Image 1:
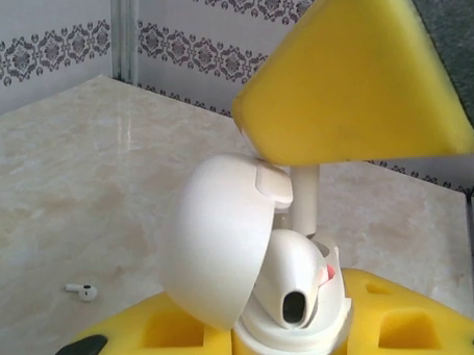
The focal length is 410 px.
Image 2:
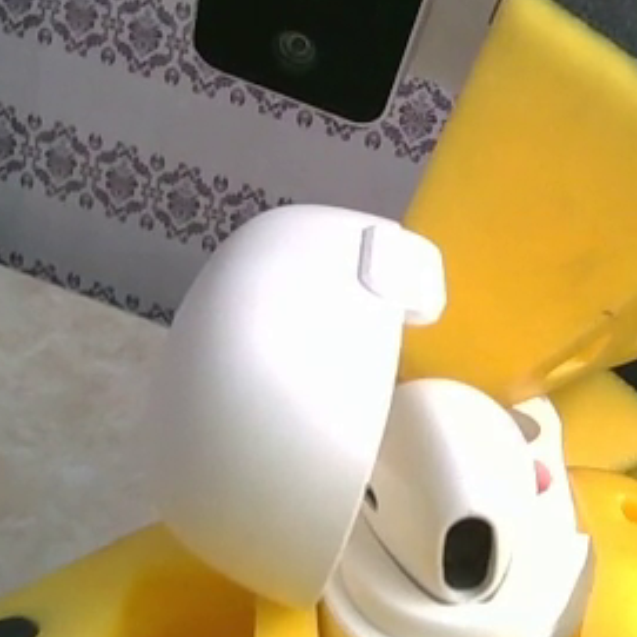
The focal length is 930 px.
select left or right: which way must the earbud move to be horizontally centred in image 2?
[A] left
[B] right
A
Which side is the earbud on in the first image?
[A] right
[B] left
B
